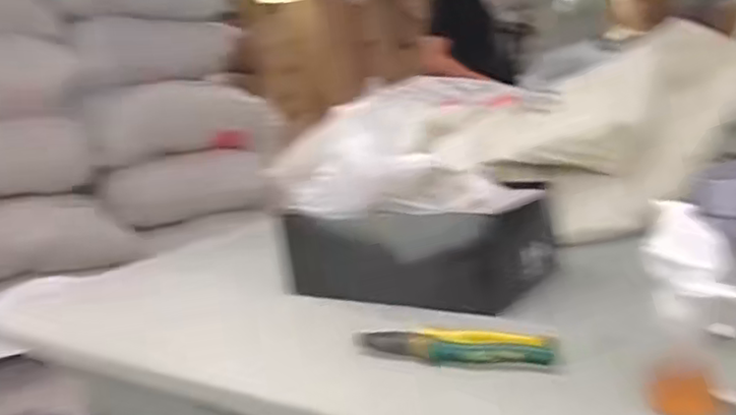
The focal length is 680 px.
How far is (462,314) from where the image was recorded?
29.59 inches

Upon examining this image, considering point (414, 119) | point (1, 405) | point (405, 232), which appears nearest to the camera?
point (405, 232)

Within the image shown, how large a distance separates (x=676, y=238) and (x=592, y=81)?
76.5 centimetres

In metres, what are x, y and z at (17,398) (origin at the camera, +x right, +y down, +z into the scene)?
(-1.099, 0.598, 2.147)

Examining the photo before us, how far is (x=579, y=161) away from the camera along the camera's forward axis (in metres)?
0.920

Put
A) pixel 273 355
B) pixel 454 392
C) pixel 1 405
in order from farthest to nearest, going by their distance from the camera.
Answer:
pixel 1 405 → pixel 273 355 → pixel 454 392

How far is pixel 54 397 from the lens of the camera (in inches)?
83.77

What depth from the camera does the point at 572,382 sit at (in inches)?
22.67

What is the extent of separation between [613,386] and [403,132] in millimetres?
640

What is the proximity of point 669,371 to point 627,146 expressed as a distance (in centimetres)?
50.8

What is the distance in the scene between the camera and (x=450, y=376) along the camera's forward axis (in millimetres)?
621

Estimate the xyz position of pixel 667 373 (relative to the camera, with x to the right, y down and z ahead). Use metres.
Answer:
(0.223, 0.124, 0.511)

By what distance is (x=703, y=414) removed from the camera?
49.5 cm

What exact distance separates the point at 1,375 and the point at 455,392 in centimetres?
214.5

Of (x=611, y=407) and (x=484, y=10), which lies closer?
(x=611, y=407)

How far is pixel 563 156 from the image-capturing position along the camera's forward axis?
3.041 ft

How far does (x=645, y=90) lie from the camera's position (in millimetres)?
1117

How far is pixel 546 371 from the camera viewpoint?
59.4 centimetres

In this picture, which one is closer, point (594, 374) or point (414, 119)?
point (594, 374)

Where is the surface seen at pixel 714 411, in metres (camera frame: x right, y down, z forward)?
(0.250, 0.147, 0.494)

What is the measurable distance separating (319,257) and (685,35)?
643 millimetres

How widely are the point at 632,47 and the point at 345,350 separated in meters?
0.771

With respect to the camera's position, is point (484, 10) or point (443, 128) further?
point (484, 10)
